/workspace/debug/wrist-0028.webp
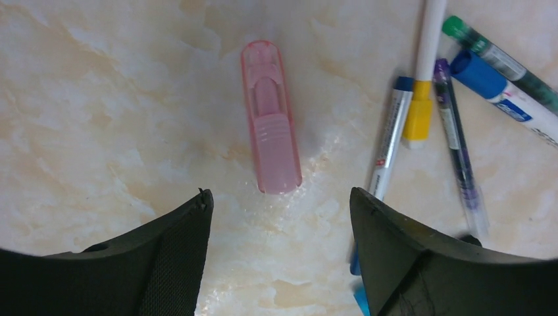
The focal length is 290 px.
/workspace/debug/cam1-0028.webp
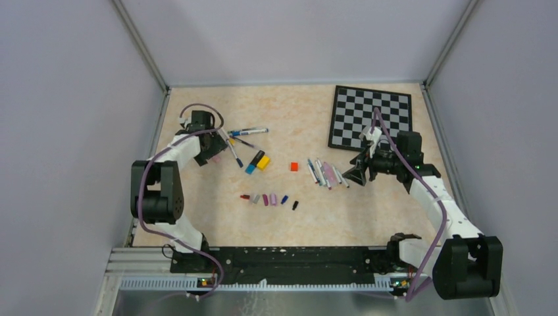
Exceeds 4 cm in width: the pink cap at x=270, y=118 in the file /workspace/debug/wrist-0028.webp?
no
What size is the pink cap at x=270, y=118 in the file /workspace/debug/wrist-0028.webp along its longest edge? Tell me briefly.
Roughly 8.6 cm.
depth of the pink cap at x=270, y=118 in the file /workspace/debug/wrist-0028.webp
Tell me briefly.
Looks like 15.4 cm.
